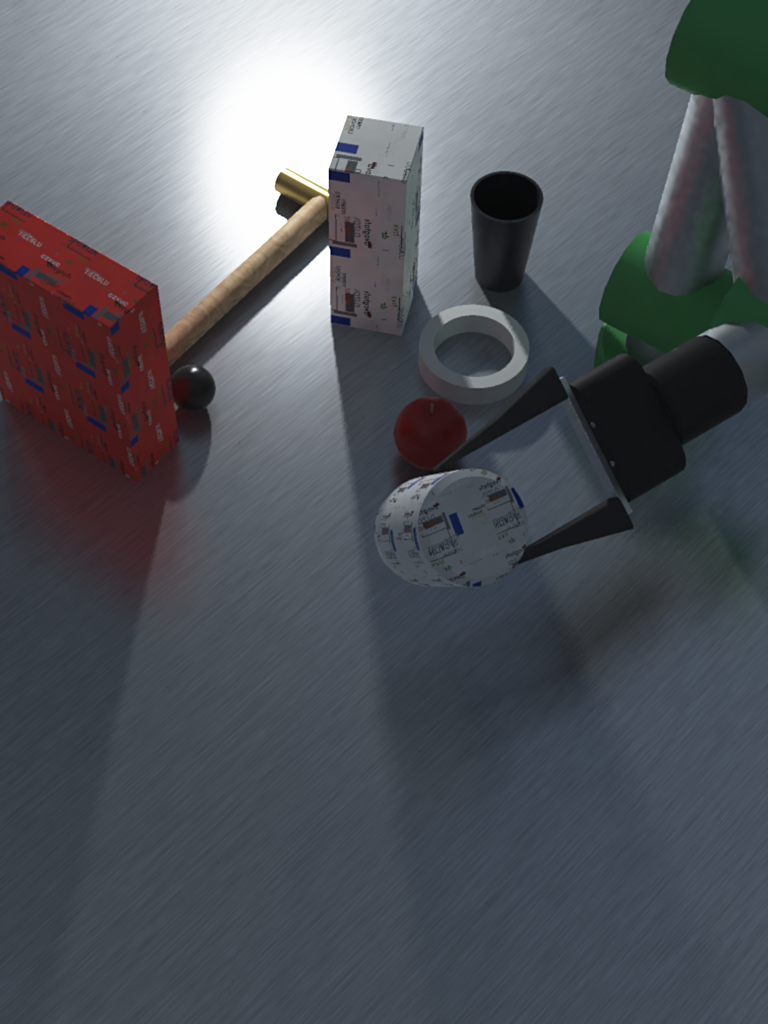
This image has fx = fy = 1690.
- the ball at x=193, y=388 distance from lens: 5.0 ft
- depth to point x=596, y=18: 6.2 ft
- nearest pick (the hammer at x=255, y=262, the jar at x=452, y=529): The jar
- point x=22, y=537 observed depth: 4.8 ft
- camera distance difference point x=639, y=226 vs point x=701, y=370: 1.2 ft
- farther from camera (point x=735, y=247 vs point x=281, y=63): Point x=281, y=63
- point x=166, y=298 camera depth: 5.4 ft
